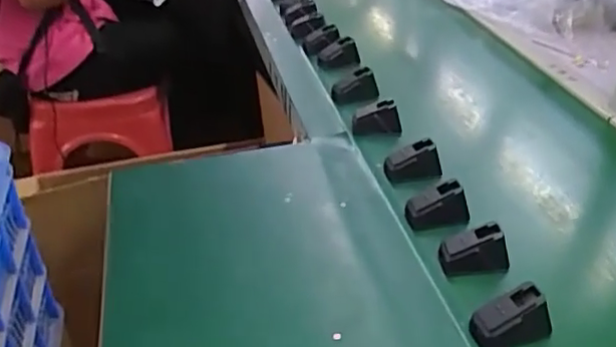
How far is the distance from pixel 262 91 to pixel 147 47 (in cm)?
30.2

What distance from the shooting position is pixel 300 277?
0.600 m

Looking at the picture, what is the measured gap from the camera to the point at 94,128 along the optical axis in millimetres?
1591

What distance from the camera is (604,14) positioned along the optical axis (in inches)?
46.73

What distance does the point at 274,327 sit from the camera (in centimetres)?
55.1

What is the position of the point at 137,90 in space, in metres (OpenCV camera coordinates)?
(-0.400, -0.196, 1.586)

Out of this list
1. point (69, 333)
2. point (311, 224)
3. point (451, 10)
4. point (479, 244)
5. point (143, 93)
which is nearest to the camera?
point (479, 244)

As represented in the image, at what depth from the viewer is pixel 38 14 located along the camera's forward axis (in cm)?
147.5

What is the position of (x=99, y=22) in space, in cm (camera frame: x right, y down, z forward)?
(-47.4, -34.8, 155.9)

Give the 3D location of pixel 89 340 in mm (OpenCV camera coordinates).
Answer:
(-351, 275, 1062)

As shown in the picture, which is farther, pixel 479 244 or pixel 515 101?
pixel 515 101

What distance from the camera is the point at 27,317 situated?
88.5cm

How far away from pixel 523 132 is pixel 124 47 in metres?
1.013

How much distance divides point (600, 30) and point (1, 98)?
1.401m

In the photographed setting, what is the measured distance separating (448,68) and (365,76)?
52.7 centimetres

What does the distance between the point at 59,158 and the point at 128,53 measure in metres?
0.307

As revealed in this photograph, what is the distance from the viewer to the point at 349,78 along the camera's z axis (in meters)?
0.976

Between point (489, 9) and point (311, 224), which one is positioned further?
point (489, 9)

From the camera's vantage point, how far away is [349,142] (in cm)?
82.1

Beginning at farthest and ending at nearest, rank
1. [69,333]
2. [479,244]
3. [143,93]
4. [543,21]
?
[143,93] → [543,21] → [69,333] → [479,244]

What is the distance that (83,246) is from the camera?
41.40 inches

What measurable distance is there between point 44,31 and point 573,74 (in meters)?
1.137

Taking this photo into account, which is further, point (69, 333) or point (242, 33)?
point (242, 33)
